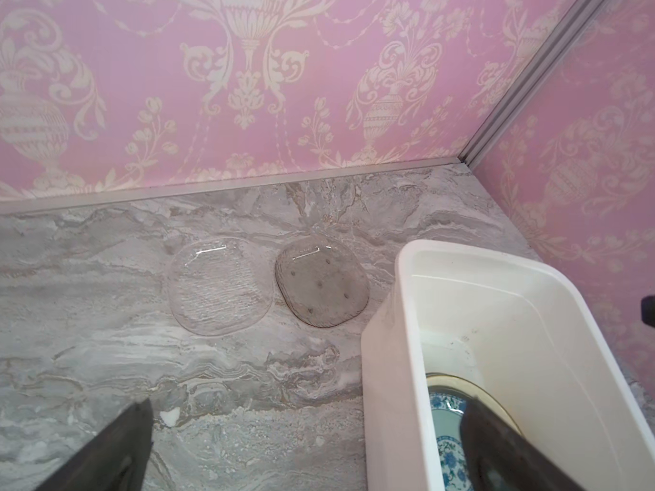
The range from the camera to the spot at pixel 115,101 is 0.407m.
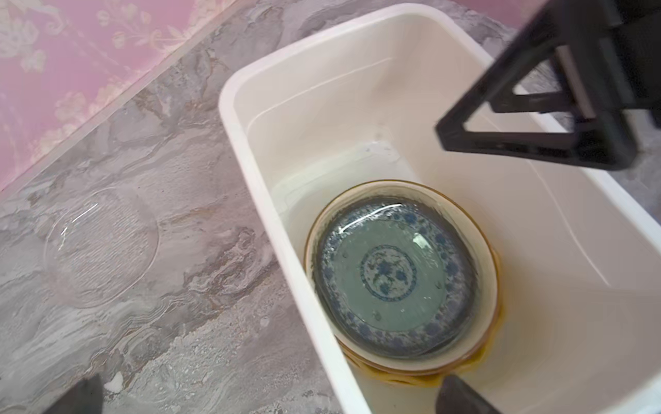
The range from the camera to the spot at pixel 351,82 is 0.390m.
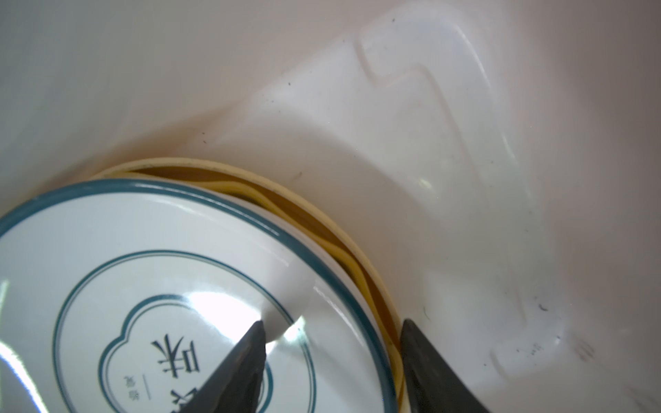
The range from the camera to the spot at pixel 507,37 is 0.091m.
